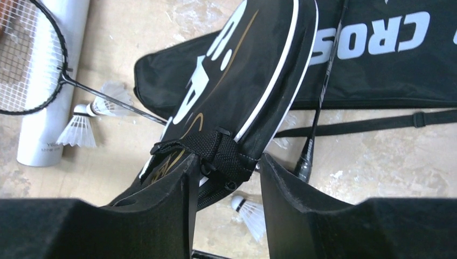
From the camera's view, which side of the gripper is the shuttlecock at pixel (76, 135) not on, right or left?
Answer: Right.
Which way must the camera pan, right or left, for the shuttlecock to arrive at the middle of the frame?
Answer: Left.
